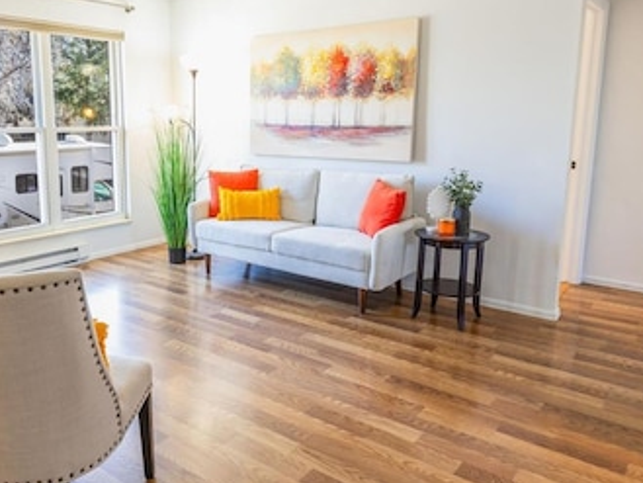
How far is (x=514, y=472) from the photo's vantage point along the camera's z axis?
90.1 inches

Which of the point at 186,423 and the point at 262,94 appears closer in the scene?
the point at 186,423

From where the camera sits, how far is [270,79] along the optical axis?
184 inches

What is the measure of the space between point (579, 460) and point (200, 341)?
192 centimetres

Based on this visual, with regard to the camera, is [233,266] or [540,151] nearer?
[540,151]

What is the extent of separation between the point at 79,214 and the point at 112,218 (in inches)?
12.8

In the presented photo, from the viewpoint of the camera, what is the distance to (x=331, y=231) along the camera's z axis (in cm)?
418

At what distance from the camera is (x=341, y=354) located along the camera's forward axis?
322cm

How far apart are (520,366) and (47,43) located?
4010 mm

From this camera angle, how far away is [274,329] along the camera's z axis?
352 centimetres

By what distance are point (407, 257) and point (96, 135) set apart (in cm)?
290

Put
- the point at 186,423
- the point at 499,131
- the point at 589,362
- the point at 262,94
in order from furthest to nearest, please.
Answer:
the point at 262,94 > the point at 499,131 > the point at 589,362 > the point at 186,423

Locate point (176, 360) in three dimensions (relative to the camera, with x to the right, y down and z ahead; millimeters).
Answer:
(-792, 642, 3025)

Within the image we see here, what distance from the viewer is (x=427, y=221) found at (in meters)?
4.14

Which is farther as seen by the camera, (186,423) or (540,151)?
(540,151)

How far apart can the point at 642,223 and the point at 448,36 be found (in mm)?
1975

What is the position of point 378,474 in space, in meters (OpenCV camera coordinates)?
(0.19, 0.85, 2.21)

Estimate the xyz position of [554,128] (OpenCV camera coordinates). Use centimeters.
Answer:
(141, -71, 374)

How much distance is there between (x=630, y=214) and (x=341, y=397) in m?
2.93

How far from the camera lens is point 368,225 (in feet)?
13.4

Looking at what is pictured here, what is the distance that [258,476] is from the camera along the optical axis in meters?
2.13

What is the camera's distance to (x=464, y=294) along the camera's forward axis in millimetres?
3707

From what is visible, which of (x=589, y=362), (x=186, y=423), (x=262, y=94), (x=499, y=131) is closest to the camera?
(x=186, y=423)
